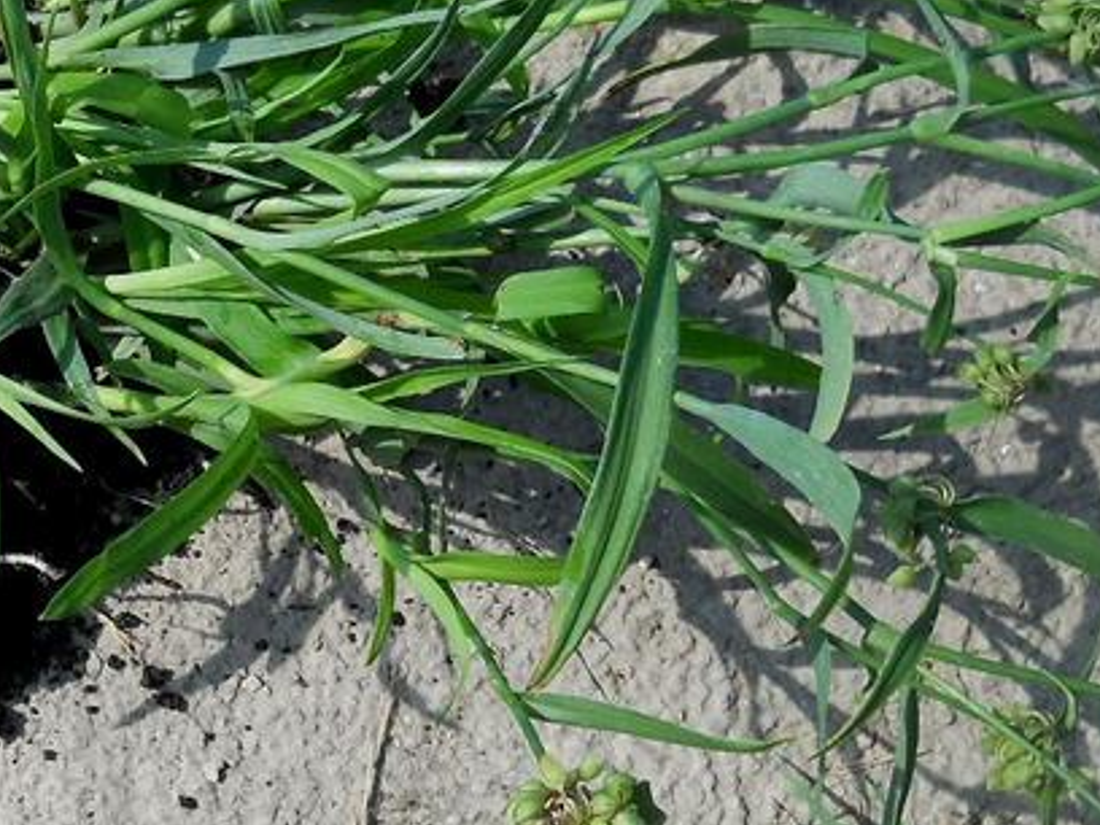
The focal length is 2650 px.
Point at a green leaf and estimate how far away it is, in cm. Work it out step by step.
Position in the image: (624, 448)
Opposite edges: (537, 686), (661, 190)
Size in pixels = √((661 − 537)² + (686 − 190)²) = 511 px
Actual size ≈ 13.8 cm
Depth = focal length × actual size / size in pixels = 2650 × 13.8 / 511 = 71.6 cm
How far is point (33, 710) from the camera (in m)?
0.995
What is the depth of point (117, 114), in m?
0.883
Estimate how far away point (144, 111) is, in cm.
86.1
